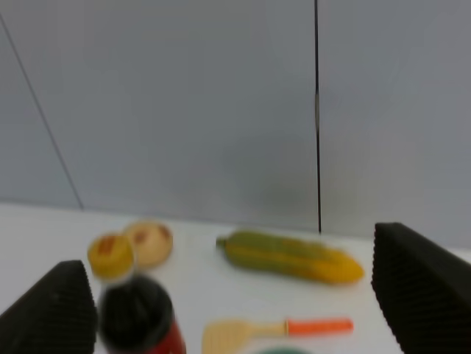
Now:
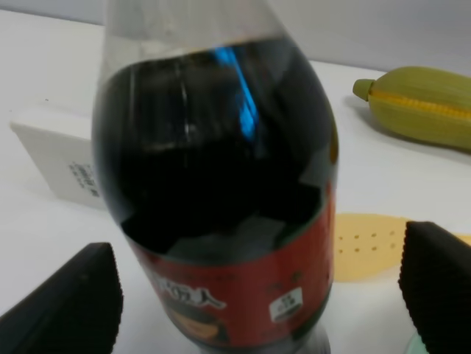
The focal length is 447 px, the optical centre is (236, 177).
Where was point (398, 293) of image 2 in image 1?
[249, 345]
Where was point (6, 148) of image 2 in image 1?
[13, 281]
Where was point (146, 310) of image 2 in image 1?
out of view
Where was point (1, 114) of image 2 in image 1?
[5, 257]
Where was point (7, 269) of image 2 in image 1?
out of view
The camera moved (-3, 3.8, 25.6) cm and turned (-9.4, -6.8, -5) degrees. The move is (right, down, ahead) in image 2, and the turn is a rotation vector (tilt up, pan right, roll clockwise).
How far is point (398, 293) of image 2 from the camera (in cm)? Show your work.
Same point in image 1: (249, 345)
Lens distortion: small
Without the rotation = (249, 345) rotated by (9.4, 6.8, 5) degrees = (290, 269)
Parallax in x = 290 - 398 = -108 px
Pixels from centre = 290 - 236 = 54 px
Depth = (focal length × move right - pixels from centre × move ahead) / parallax = (447 × (-3) - 54 × 25.6) / (-108) = (-1341 - 1382.4) / (-108) = -2723.4 / (-108) = 25.2 cm
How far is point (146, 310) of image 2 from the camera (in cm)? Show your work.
Same point in image 1: out of view, so can't triangulate
Depth ≈ 26.6 cm
